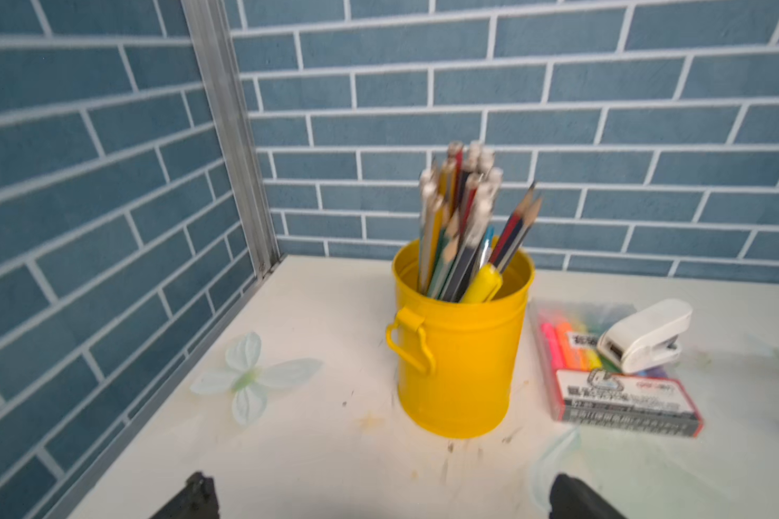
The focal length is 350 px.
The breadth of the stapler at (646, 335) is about 4cm.
